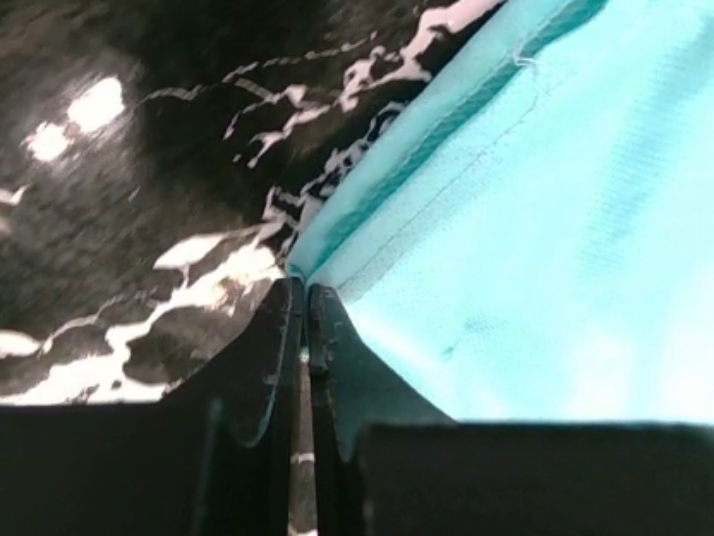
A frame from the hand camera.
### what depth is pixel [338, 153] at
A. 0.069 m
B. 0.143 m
B

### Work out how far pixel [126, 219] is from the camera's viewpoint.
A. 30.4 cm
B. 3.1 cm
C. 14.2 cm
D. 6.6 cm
C

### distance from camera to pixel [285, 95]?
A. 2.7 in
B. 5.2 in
B

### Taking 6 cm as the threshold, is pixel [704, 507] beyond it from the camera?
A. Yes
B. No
B

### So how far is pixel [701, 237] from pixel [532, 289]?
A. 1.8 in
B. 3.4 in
A

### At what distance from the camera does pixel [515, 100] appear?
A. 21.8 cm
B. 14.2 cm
B

